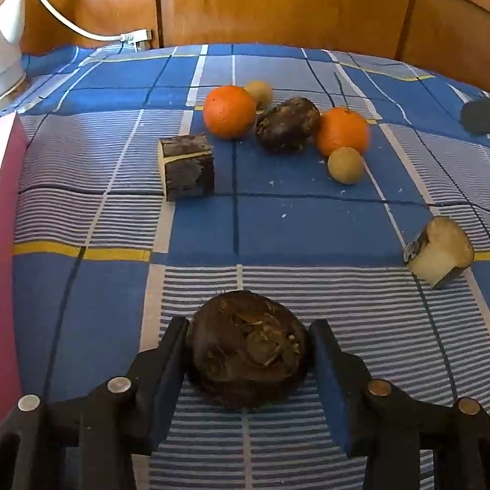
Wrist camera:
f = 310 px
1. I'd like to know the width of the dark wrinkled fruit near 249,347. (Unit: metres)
Approximately 0.042m.
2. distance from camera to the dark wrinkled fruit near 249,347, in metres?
Approximately 0.098m.
